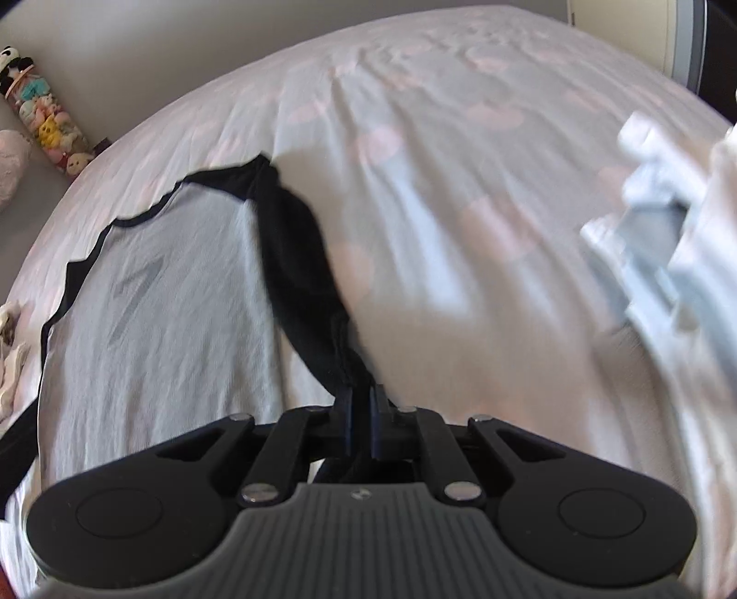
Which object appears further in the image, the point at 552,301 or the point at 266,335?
the point at 266,335

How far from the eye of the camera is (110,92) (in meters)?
1.260

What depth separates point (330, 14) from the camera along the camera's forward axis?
1.209 meters

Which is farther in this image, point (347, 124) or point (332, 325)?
point (347, 124)

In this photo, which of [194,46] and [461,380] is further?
[194,46]

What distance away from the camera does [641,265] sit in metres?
0.137

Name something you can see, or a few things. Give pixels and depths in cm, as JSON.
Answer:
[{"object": "pink-dotted sheet", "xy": [461, 161], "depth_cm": 30.5}]

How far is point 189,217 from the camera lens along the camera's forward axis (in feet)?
1.250

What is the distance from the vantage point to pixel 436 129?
343 mm

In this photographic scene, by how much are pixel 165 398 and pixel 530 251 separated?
1.034ft

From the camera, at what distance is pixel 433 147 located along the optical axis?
0.326 meters

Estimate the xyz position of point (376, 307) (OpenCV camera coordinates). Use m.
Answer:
(0.009, -0.001, 0.243)

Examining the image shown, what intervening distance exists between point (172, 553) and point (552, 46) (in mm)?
787

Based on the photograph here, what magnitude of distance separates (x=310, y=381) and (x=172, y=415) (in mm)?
126

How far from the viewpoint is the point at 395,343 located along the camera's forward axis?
22.5cm

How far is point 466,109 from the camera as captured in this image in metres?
0.355

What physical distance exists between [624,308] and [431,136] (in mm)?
263

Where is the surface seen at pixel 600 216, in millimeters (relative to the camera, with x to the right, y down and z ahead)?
(200, -78, 232)
